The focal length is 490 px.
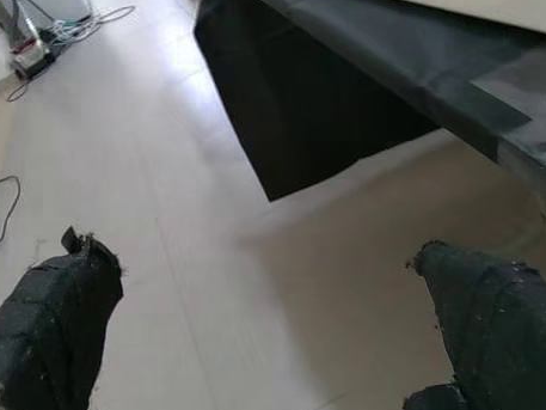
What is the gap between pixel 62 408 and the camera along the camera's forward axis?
0.073m

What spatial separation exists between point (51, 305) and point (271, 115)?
0.818 metres

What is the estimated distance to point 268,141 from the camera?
0.926 m

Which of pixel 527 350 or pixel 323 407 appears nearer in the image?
pixel 527 350

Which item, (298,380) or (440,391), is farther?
(298,380)

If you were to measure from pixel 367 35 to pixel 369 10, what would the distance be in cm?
3.7

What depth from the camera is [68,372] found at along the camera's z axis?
7.6cm

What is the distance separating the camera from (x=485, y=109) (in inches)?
9.69

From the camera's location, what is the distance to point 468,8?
11.76 inches

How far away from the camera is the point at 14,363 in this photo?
6.3 cm

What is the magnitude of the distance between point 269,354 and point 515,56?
0.800 metres

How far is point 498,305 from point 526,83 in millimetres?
204

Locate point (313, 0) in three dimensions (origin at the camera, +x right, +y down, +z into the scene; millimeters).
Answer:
(35, -175, 421)

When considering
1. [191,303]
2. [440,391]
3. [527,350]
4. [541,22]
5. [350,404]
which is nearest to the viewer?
[527,350]

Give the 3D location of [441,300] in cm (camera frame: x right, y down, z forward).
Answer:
(3.3, 1.9, 10.0)

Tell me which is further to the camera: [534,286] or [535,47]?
[535,47]

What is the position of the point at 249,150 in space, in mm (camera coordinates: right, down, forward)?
(-48, -107, 964)

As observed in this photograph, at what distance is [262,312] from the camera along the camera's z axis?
103.5 cm

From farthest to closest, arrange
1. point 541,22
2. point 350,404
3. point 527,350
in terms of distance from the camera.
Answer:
point 350,404
point 541,22
point 527,350

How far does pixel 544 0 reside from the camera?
25.3 cm

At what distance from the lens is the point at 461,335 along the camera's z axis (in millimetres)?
92

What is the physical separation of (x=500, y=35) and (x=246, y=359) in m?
0.816
